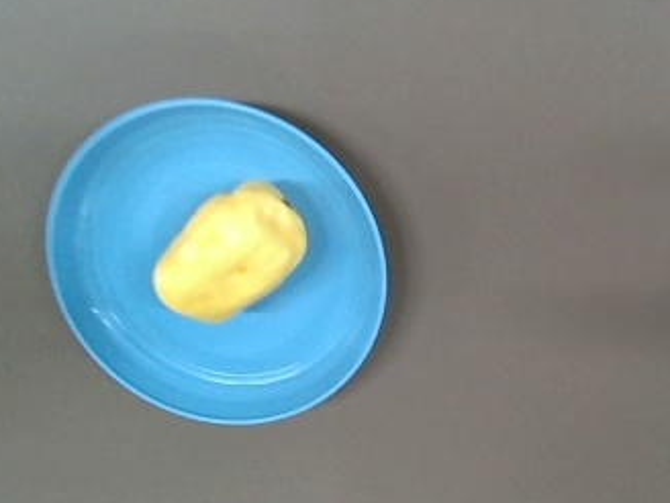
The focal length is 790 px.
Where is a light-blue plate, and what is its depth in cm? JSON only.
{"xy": [260, 367], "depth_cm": 49.5}
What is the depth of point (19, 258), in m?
0.485
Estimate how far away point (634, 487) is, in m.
0.515
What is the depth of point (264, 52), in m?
0.434
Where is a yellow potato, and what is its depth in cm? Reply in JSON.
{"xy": [242, 244], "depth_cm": 41.9}
